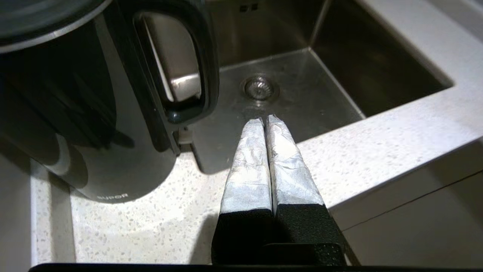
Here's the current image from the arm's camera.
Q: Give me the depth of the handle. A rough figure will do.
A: 27 centimetres
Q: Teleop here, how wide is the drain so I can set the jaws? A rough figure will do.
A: 10 centimetres
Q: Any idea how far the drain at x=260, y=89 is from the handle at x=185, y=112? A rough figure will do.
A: 48 centimetres
